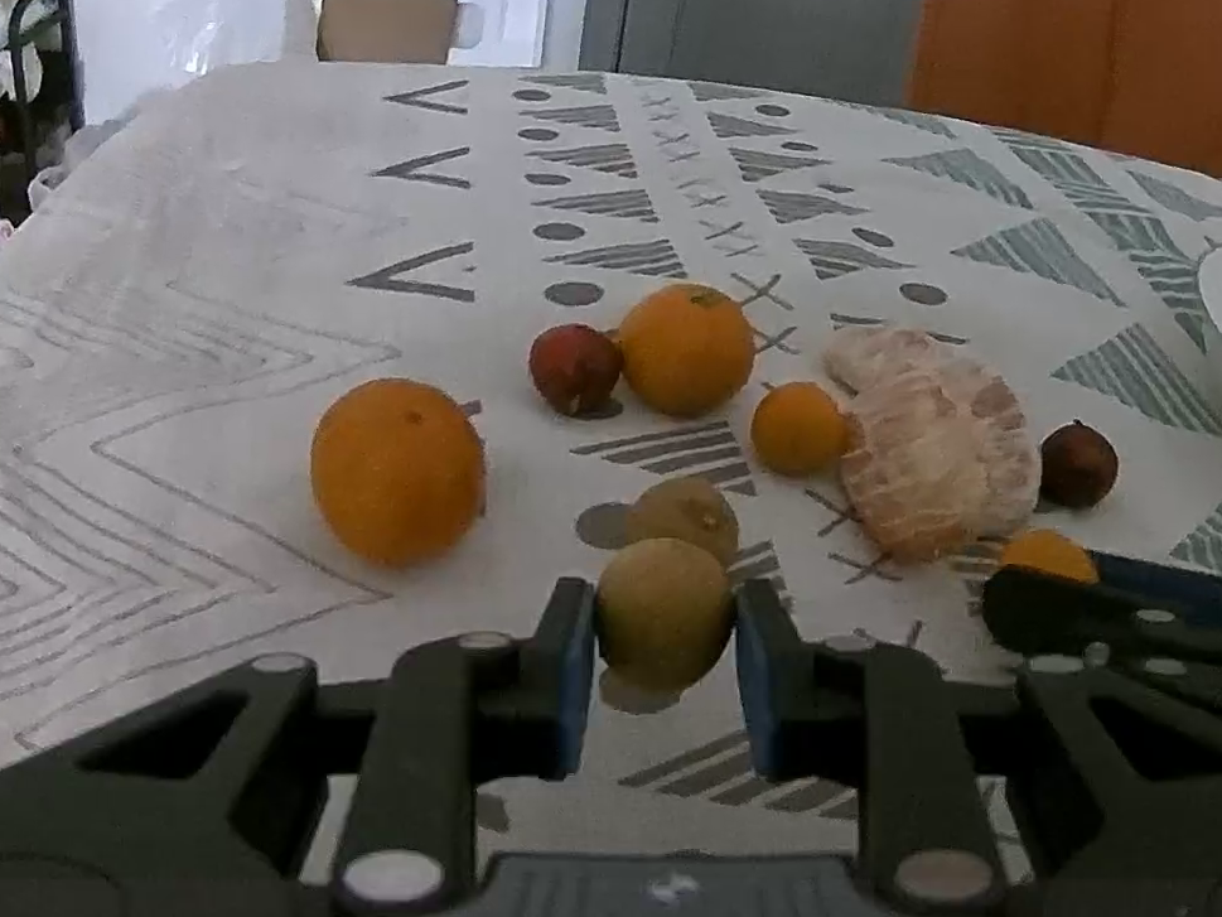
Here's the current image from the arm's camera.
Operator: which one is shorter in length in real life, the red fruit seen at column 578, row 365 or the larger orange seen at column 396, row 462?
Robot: The red fruit.
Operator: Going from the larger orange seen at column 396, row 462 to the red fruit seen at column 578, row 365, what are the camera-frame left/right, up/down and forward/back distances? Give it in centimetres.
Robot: Right by 3.4 centimetres, up by 2.2 centimetres, forward by 6.0 centimetres.
